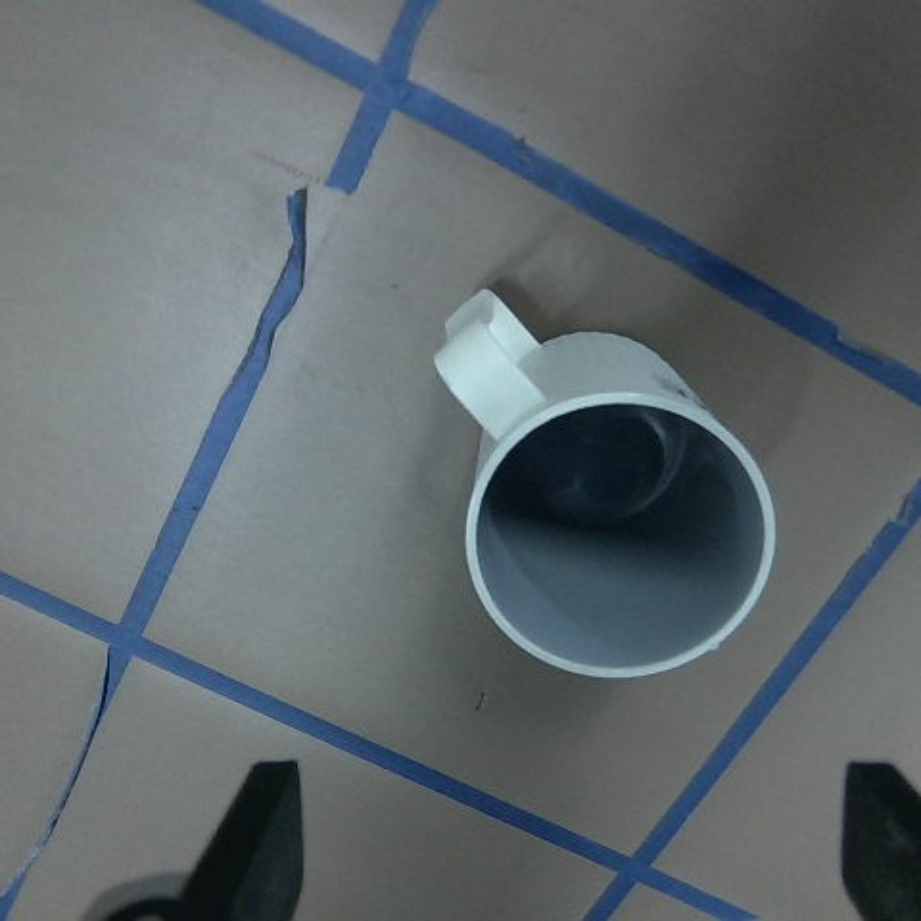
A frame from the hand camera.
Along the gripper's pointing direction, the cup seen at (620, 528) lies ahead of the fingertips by 17.7 centimeters.
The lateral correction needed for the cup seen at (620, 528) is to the right.
